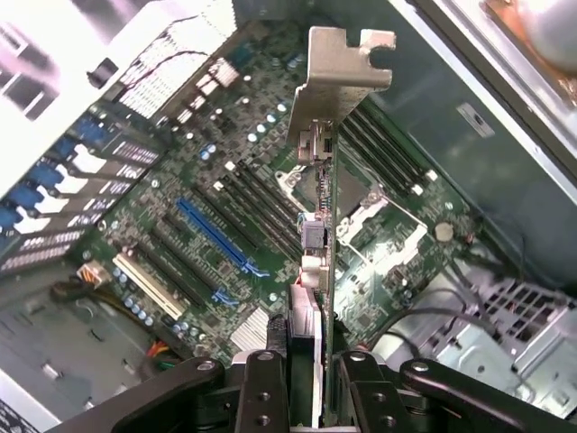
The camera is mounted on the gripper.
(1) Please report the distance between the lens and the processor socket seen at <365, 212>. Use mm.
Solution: Around 354 millimeters
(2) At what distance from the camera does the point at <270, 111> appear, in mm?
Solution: Around 353 millimeters
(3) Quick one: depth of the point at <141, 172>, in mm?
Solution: Around 341 millimeters
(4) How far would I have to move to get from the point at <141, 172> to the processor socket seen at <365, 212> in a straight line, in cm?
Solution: Around 22.3 centimeters
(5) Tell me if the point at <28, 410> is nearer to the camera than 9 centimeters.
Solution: No
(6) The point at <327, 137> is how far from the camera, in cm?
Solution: Around 12.9 centimeters
